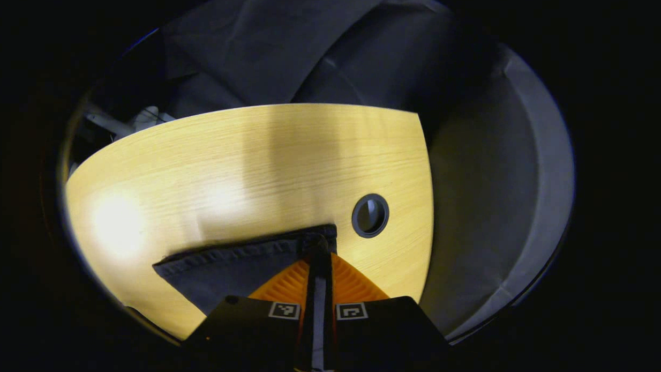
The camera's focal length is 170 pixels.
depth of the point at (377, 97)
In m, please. I'd say 0.370 meters.
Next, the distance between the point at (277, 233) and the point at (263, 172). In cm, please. It comes to 8.4 centimeters.
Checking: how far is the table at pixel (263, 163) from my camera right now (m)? 0.183 meters from the camera.
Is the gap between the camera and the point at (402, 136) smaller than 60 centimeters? Yes.
